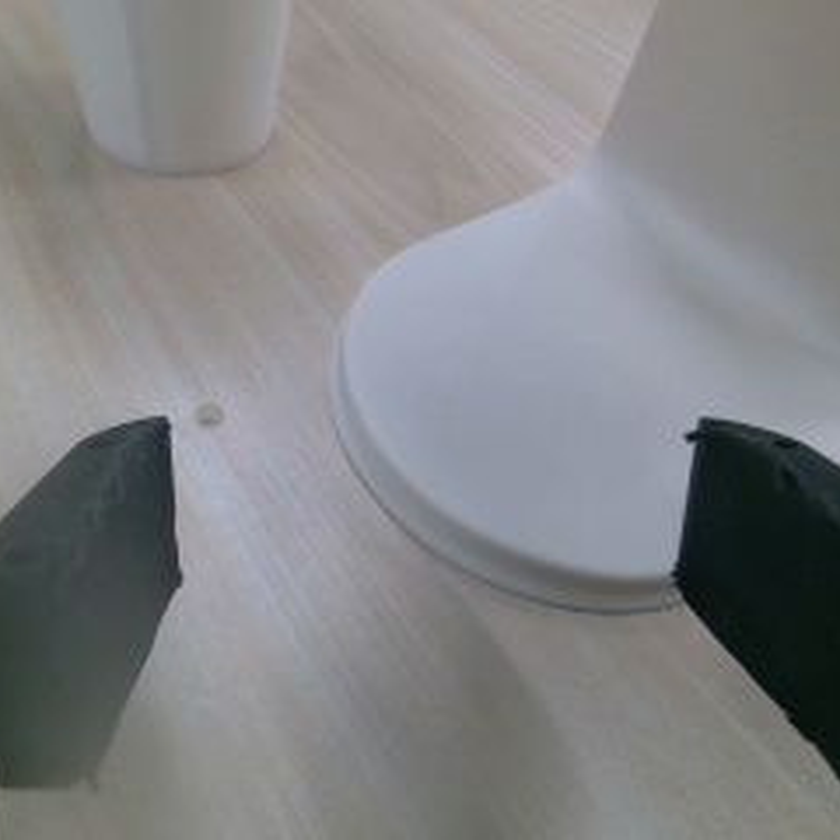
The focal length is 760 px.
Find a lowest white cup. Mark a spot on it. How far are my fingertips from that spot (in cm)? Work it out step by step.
Where the fingertips would meet: pixel (422, 478), depth ≈ 11.2 cm
Lowest white cup: pixel (176, 61), depth ≈ 18.5 cm
Ahead = object depth - fingertip depth = 18.5 - 11.2 = 7.3 cm
Right of the fingertips ≈ -5.4 cm
Down from the fingertips ≈ -9.7 cm
Total distance = √(ahead² + right² + down²) = √(7.3² + (-5.4)² + (-9.7)²) = 13.3 cm
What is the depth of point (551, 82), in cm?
27.3
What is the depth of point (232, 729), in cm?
12.2
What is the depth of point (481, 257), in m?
0.186
